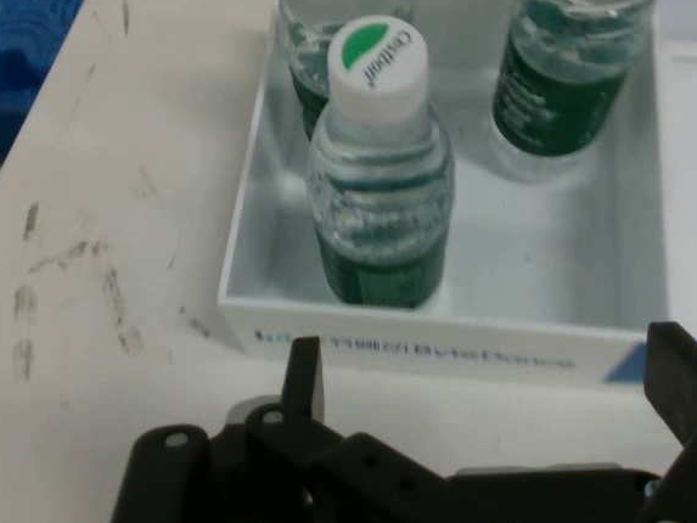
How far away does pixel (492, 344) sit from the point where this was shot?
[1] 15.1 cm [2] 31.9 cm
[2] 31.9 cm

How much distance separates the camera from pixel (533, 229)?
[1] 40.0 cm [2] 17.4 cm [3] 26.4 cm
[1] 40.0 cm

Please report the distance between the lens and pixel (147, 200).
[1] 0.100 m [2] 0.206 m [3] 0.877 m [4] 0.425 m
[4] 0.425 m

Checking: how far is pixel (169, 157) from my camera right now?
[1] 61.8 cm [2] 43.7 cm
[2] 43.7 cm

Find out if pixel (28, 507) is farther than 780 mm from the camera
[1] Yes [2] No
[2] No

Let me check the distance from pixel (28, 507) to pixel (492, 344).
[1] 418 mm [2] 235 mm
[2] 235 mm

